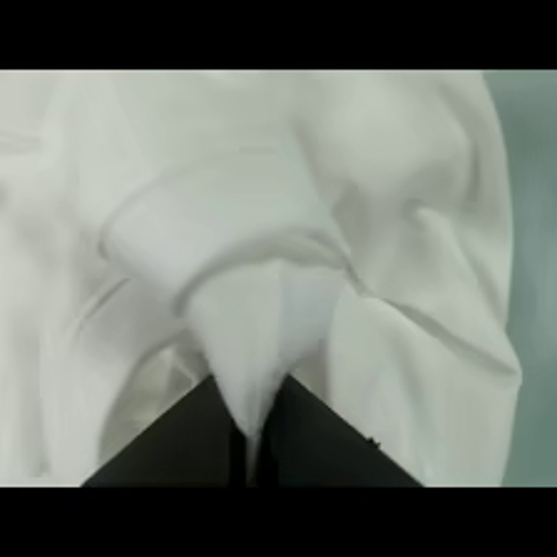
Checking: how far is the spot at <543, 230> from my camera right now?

7.8 inches

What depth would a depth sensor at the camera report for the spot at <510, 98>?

7.7 inches

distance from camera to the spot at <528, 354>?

8.0 inches

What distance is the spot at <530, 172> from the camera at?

7.8 inches

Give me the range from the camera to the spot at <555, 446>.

8.0 inches

